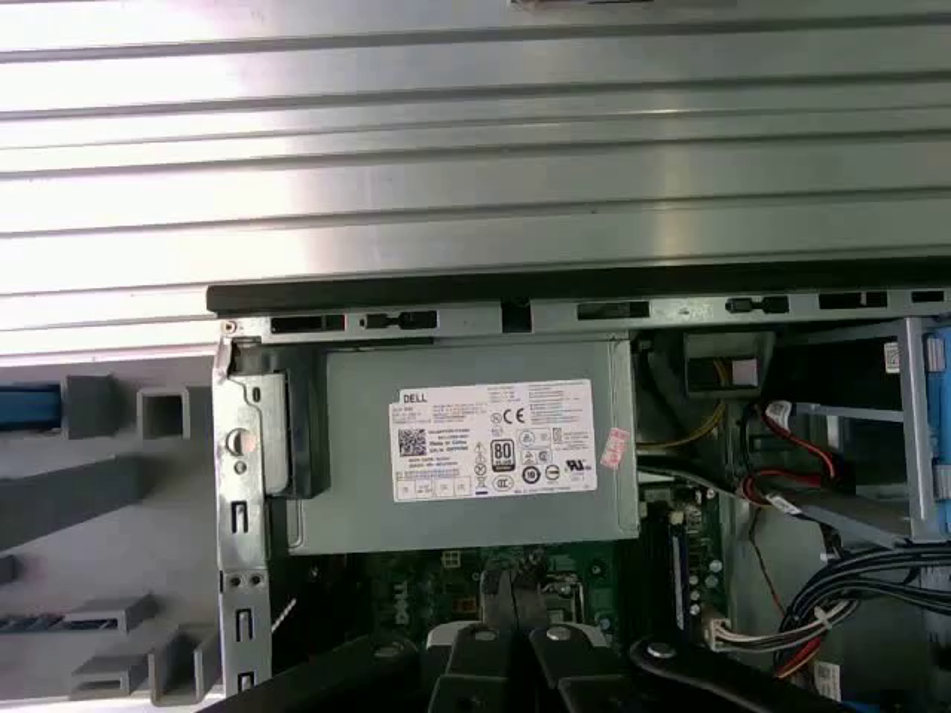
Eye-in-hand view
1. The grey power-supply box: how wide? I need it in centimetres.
7.6 cm
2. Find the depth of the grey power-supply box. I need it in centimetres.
22.3 cm
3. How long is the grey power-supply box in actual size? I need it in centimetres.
11.4 cm
